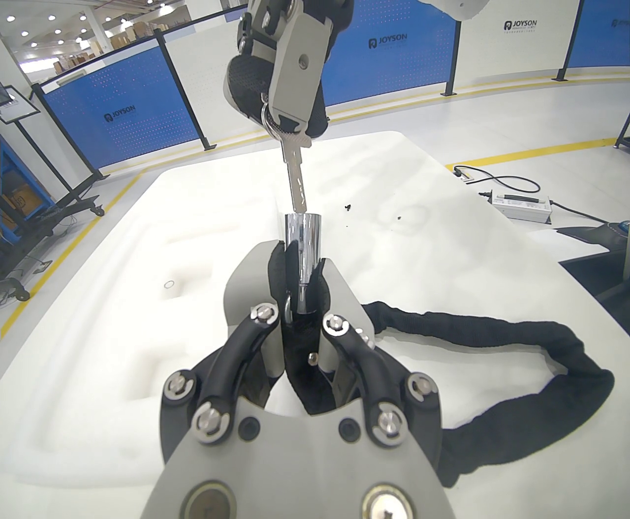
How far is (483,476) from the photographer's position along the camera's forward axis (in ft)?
0.396

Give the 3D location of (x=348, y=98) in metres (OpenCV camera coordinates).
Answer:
(0.520, -1.829, 2.531)

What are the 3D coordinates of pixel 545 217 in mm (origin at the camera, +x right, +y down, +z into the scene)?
(1112, -209, 1000)

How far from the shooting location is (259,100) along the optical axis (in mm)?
120

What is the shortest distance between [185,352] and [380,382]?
0.521 ft

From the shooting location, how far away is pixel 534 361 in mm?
159

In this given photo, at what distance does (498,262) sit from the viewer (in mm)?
231

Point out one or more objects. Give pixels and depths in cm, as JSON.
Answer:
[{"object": "key", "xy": [298, 183], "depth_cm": 12.5}, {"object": "lock", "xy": [303, 232], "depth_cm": 11.8}]

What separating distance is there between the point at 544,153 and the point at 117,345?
2.298 metres

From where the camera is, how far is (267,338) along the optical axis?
0.283ft

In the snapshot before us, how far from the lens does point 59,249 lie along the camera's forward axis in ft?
5.794

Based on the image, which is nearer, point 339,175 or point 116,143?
point 339,175

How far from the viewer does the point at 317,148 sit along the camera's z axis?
1.792 ft

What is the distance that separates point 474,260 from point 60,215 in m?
2.791

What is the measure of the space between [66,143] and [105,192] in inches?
35.08

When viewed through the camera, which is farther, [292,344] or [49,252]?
[49,252]

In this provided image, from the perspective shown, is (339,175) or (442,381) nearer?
(442,381)

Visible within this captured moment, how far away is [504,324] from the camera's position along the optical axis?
175 millimetres
